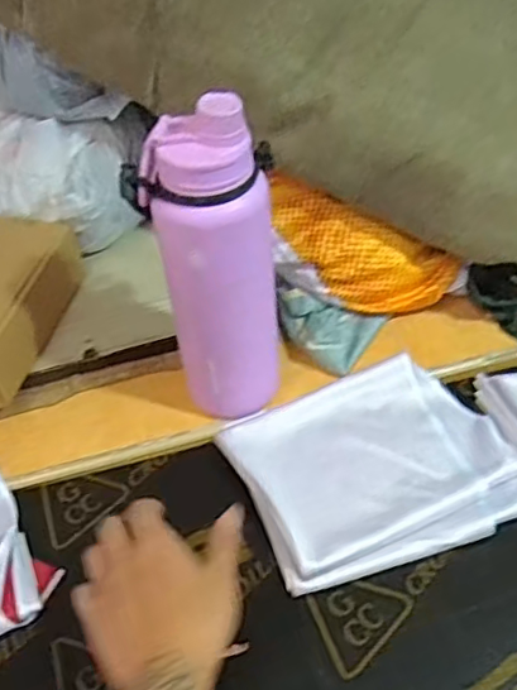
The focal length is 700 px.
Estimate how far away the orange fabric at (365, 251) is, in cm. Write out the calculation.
Edges: (267, 174), (462, 271)
True span: about 22.1 cm
Span in the image = sqrt((462 - 267)^2 + (271 - 174)^2) = 218 px
Distance = focal length * true span / span in the image = 700 * 22.1 / 218 = 71.0 cm
